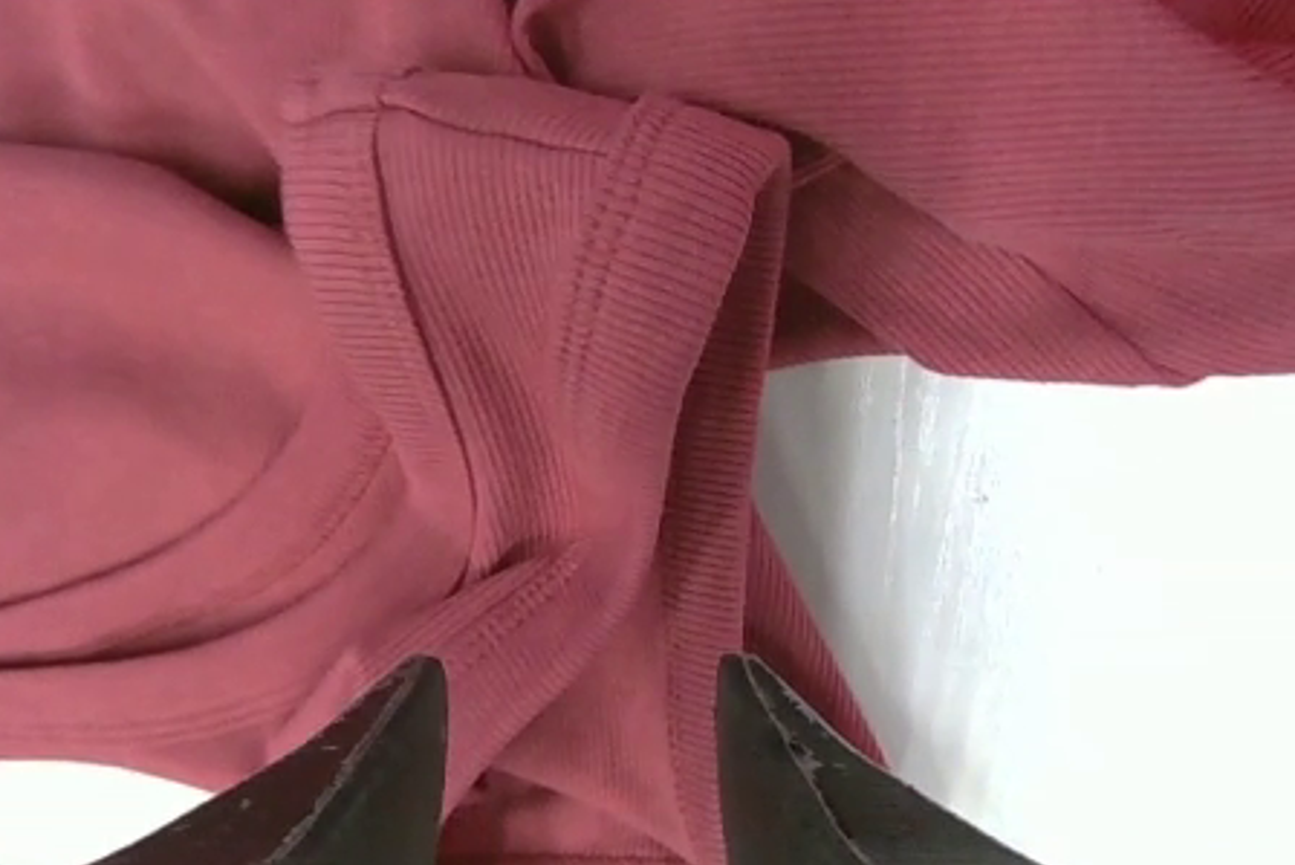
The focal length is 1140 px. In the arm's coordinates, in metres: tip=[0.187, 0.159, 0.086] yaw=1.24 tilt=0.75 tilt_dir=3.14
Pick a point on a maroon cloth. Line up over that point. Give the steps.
Maroon cloth: pixel (255, 279)
Where the gripper would land: (659, 599)
Gap right in the picture ≈ -0.074 m
Gap up in the picture ≈ 0.053 m
Picture right, in the arm's axes = (cos(yaw), sin(yaw)) = (cos(1.24), sin(1.24)) = (0.325, 0.946)
Picture up, in the arm's axes = (-sin(yaw), cos(yaw)) = (-0.946, 0.325)
Move = gap right · picture right + gap up · picture up = -0.074 · (0.325, 0.946) + 0.053 · (-0.946, 0.325) = (-0.074, -0.053) m
New position = tip + move = (0.187, 0.159) + (-0.074, -0.053) = (0.113, 0.106) m
Length of the move = √((-0.074)² + (-0.053)²) = 0.091 m
Already lined up (within 0.02 m)? 0.091 ≥ 0.02, so no
